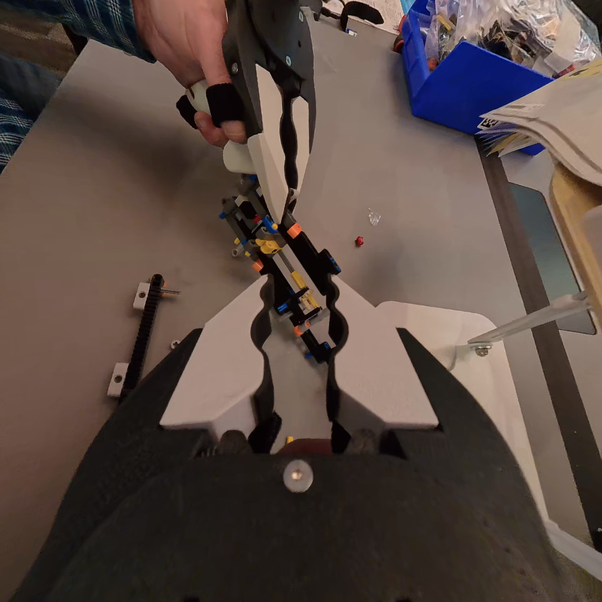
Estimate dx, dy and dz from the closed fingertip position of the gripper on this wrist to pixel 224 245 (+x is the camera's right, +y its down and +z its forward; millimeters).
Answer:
(-77, -41, 100)

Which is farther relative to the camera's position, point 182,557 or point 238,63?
point 238,63

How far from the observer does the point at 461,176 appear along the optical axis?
396 mm

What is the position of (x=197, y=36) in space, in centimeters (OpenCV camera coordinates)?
(-7.3, -18.6, 17.8)

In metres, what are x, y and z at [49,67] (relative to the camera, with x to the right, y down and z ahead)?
(-1.100, -1.021, 1.106)

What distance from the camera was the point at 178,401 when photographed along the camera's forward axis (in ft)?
0.220

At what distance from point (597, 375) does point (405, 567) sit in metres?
0.456

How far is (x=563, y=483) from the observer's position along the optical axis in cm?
25.3

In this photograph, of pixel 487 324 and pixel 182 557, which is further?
pixel 487 324

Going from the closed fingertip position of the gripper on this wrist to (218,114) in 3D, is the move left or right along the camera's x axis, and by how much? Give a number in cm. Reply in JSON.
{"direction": "left", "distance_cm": 6.0}

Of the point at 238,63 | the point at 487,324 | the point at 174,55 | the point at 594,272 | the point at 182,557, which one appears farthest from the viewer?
the point at 487,324

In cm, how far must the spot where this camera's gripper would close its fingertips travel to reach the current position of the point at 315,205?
17.9

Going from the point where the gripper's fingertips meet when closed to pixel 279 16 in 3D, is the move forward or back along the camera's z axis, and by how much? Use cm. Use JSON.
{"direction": "forward", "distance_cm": 2.2}

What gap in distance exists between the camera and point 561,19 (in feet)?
1.107

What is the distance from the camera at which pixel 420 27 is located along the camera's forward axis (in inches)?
16.89

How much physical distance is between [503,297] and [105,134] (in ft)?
1.630

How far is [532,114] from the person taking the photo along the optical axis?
0.573 ft

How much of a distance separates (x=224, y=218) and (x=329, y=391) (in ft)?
0.768

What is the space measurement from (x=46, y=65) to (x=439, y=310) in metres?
1.839

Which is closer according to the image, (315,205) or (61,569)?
(61,569)

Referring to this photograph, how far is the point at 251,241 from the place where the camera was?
21.9cm

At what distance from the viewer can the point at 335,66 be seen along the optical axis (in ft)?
1.365

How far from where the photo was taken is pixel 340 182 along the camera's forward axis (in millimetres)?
325

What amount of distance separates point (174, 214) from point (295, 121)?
143 millimetres

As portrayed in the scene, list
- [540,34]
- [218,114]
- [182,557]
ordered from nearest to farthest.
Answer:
[182,557] < [218,114] < [540,34]

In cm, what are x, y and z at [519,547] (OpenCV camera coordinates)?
(3.8, 4.3, 4.4)

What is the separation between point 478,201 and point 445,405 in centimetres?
43.2
